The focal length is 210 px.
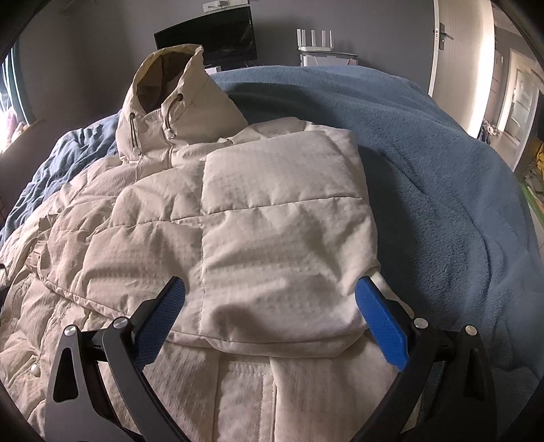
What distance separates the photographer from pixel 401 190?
0.632ft

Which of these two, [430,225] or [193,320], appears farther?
[430,225]

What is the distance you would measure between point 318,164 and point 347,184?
32mm

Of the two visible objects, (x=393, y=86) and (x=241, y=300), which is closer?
(x=241, y=300)

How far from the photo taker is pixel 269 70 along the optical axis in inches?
17.70

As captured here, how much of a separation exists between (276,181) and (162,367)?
163 millimetres

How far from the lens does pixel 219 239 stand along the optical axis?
0.147 metres

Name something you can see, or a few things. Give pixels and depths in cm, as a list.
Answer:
- blue fleece blanket (441,163): 20.2 cm

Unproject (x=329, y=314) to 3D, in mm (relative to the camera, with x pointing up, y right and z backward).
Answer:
(-54, 33, -110)

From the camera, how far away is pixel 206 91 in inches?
9.57

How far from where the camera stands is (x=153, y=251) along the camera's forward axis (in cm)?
14.6

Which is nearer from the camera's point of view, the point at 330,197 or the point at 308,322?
the point at 308,322

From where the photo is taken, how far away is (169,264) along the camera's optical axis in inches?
5.59

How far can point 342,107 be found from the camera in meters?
0.285

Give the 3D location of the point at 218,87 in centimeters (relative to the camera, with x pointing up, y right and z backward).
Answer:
(19.5, -7.8, -25.1)

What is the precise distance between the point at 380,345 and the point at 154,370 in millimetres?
131

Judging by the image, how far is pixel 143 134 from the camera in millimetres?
271

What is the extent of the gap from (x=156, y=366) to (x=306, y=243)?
0.130 meters
